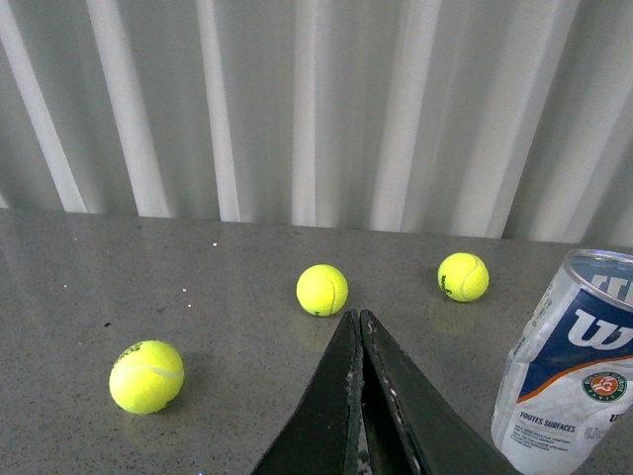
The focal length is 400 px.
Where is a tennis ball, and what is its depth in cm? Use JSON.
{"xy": [148, 373], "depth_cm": 36.8}
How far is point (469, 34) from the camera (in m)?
0.57
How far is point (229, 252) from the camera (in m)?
0.65
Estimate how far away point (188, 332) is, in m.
0.49
